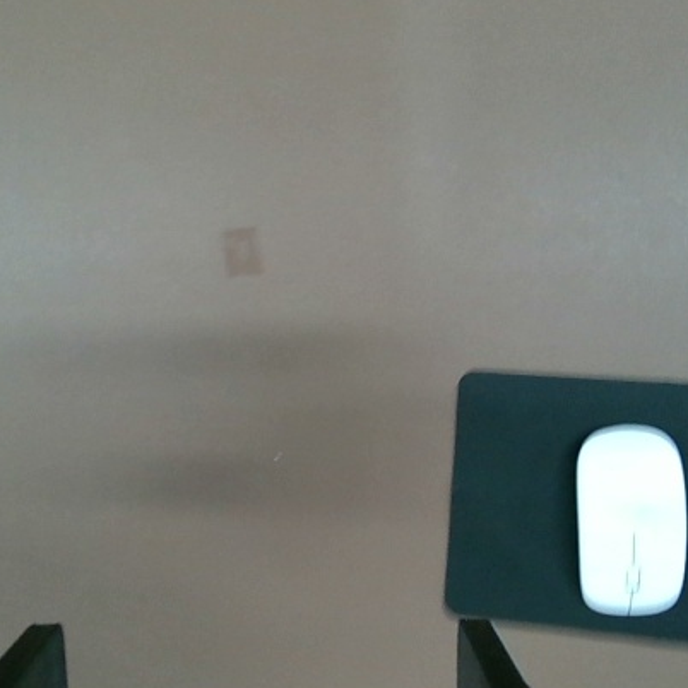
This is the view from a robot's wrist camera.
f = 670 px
Q: Would the white mouse make it through a 1.1 inches-wide passage? Return a boolean.
A: false
Q: Work out how long the white mouse is. Measure in inches.
A: about 4.6 inches
Q: i need the depth for the white mouse
Measure in inches.
A: about 15.1 inches
